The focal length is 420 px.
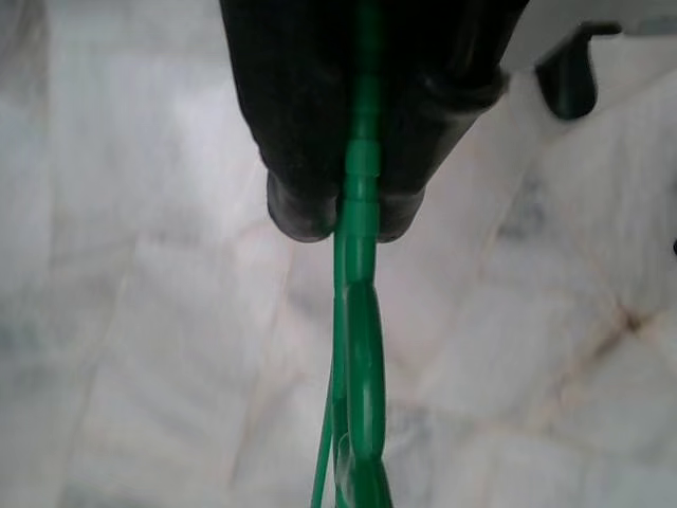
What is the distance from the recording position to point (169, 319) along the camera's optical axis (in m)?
0.68

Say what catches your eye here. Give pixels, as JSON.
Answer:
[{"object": "green hanger", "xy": [360, 349]}]

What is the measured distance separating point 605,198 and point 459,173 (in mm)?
220

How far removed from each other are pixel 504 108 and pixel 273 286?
43.3 cm

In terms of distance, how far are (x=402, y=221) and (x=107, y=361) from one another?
0.77 metres

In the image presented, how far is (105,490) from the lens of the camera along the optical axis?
2.583 feet

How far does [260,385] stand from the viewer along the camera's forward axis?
0.69 metres

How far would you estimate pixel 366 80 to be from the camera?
0.07 meters

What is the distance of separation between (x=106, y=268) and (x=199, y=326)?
177 millimetres

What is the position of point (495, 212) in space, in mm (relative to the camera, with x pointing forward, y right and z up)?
(627, 235, 72)

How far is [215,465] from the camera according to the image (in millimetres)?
724

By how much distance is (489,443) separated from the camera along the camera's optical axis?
2.244 ft

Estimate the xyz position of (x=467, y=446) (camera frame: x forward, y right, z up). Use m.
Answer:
(0.686, 0.212, -0.304)

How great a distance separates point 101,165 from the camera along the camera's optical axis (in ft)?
2.14

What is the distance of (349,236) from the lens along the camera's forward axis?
0.07m
